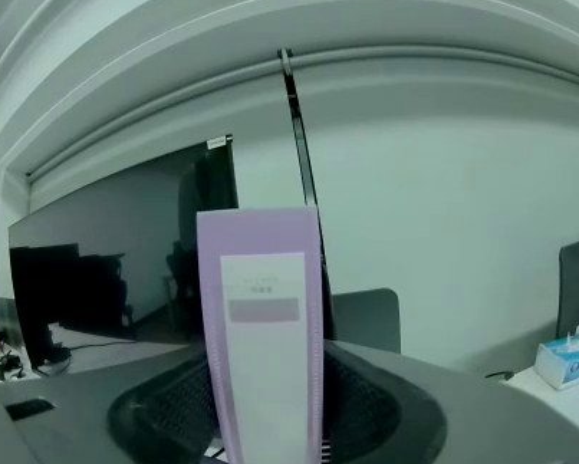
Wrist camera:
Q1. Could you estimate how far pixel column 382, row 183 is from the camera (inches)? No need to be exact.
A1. Estimated at 24 in.

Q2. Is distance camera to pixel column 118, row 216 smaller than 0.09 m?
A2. no

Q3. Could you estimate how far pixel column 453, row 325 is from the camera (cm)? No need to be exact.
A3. About 54 cm.

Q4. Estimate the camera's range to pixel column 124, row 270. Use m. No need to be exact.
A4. The depth is 0.22 m.

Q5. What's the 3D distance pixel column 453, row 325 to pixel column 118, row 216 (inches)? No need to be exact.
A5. approx 32 in

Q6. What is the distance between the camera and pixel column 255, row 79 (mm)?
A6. About 694 mm.

